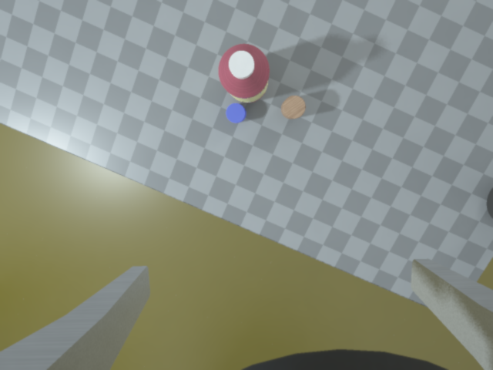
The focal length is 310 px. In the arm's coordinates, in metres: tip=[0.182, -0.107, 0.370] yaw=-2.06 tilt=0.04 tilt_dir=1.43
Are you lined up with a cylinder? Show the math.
Cylinder: at (236, 112)
Spot straight below the gripper: (266, 157)
Offset right in the picture ≈ -0.048 m
Offset up in the picture ≈ 0.078 m
Picture right, in the arm's axes = (cos(yaw), sin(yaw)) = (cos(-2.06), sin(-2.06)) = (-0.470, -0.883)
Picture up, in the arm's axes = (-sin(yaw), cos(yaw)) = (0.883, -0.470)
Move = offset right * picture right + offset up * picture up = -0.048 * (-0.470, -0.883) + 0.078 * (0.883, -0.470) = (0.091, 0.006) m
New position = tip + move = (0.182, -0.107) + (0.091, 0.006) = (0.273, -0.101) m
Distance to move = sqrt(0.091^2 + 0.006^2) = 0.091 m
Lined up (within 0.02 m)? 0.091 >= 0.02, so no
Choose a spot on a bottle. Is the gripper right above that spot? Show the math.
Bottle: at (244, 72)
Spot straight below the gripper: (266, 157)
Offset right in the picture ≈ -0.026 m
Offset up in the picture ≈ 0.119 m
Picture right, in the arm's axes = (cos(yaw), sin(yaw)) = (cos(-2.06), sin(-2.06)) = (-0.470, -0.883)
Picture up, in the arm's axes = (-sin(yaw), cos(yaw)) = (0.883, -0.470)
Move = offset right * picture right + offset up * picture up = -0.026 * (-0.470, -0.883) + 0.119 * (0.883, -0.470) = (0.117, -0.033) m
New position = tip + move = (0.182, -0.107) + (0.117, -0.033) = (0.299, -0.140) m
Distance to move = sqrt(0.117^2 + (-0.033)^2) = 0.122 m
Lined up (within 0.02 m)? 0.122 >= 0.02, so no
